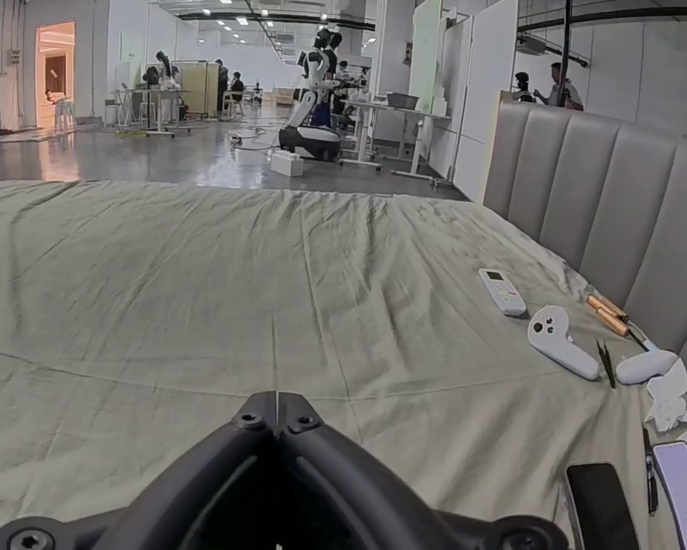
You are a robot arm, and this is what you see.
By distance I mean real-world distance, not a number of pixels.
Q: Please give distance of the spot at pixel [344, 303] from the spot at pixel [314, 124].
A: I get 3.96 metres.
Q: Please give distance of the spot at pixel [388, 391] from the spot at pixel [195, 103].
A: I get 7.31 metres.
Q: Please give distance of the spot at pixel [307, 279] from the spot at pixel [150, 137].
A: I get 5.39 metres.
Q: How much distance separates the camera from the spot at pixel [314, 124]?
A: I'd say 4.02 metres.
